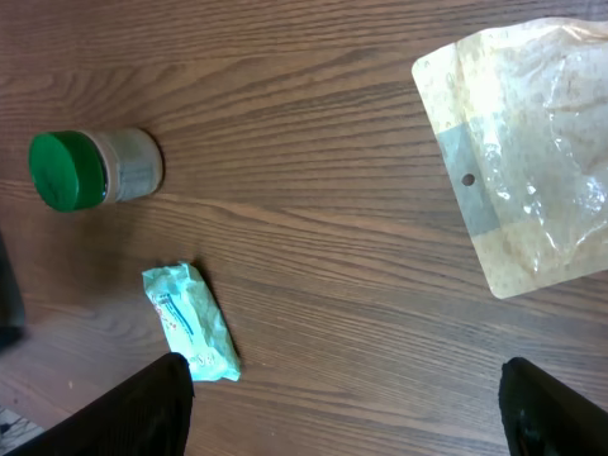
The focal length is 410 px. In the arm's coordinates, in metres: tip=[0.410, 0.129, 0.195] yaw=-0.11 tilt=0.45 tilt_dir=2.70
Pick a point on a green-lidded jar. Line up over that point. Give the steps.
Green-lidded jar: pixel (95, 169)
Spot straight below the gripper: (479, 208)
Error right in the picture ≈ -0.296 m
Error up in the picture ≈ 0.010 m
Picture right, in the arm's axes = (cos(yaw), sin(yaw)) = (cos(-0.11), sin(-0.11)) = (0.994, -0.110)
Picture up, in the arm's axes = (-sin(yaw), cos(yaw)) = (0.110, 0.994)
Move = error right * picture right + error up * picture up = -0.296 * (0.994, -0.110) + 0.010 * (0.110, 0.994) = (-0.293, 0.042) m
Goal = tip + move = (0.410, 0.129) + (-0.293, 0.042) = (0.117, 0.171) m
Distance to move = sqrt((-0.293)^2 + 0.042^2) = 0.296 m
Lined up before moving (within 0.02 m)? 0.296 >= 0.02, so no
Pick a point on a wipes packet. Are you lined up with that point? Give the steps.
Wipes packet: pixel (176, 290)
Spot straight below the gripper: (479, 208)
Error right in the picture ≈ -0.273 m
Error up in the picture ≈ -0.113 m
Picture right, in the arm's axes = (cos(yaw), sin(yaw)) = (cos(-0.11), sin(-0.11)) = (0.994, -0.110)
Picture up, in the arm's axes = (-sin(yaw), cos(yaw)) = (0.110, 0.994)
Move = error right * picture right + error up * picture up = -0.273 * (0.994, -0.110) + (-0.113) * (0.110, 0.994) = (-0.284, -0.082) m
Goal = tip + move = (0.410, 0.129) + (-0.284, -0.082) = (0.126, 0.047) m
Distance to move = sqrt((-0.284)^2 + (-0.082)^2) = 0.296 m
Lined up (within 0.02 m)? 0.296 >= 0.02, so no
